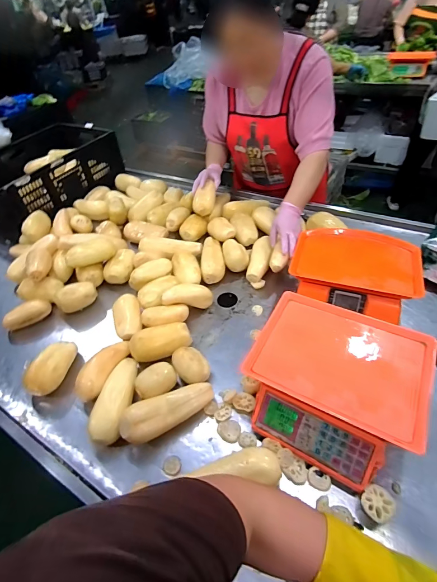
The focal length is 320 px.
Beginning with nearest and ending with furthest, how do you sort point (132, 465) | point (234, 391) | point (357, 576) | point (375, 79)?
point (357, 576) < point (132, 465) < point (234, 391) < point (375, 79)

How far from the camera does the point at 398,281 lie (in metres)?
0.74

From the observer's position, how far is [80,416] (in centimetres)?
69.8

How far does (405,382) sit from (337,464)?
0.18 meters

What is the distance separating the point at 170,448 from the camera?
0.64m

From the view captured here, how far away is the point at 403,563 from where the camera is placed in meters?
0.35

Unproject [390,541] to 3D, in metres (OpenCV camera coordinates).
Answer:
(0.261, 0.380, 0.525)

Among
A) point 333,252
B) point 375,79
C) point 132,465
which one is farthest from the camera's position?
point 375,79

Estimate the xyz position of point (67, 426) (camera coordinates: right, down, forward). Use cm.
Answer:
(-32.8, 29.2, 69.0)

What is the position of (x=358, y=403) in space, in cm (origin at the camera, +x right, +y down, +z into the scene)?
(22.9, 18.4, 55.1)

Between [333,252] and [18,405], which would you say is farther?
[333,252]

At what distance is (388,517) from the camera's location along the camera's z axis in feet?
1.70

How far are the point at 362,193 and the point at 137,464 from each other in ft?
8.75

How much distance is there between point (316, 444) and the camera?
1.880 ft

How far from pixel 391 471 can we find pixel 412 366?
18.1 centimetres

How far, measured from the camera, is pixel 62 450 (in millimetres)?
634

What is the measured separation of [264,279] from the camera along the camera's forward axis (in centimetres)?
93.2

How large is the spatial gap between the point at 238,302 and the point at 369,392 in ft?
1.31

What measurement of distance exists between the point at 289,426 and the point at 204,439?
0.17m

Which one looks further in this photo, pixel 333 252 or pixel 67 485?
pixel 333 252

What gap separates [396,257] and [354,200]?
208.3 cm

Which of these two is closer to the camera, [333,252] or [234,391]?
[234,391]

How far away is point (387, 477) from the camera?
0.58 metres
